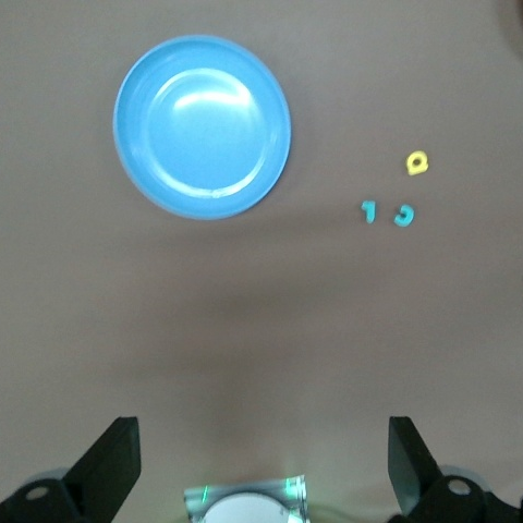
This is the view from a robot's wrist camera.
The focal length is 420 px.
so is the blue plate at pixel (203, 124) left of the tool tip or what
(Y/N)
Y
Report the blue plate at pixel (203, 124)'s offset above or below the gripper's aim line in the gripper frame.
up by 19.8 cm
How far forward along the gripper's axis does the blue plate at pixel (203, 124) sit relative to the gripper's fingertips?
34.5 cm
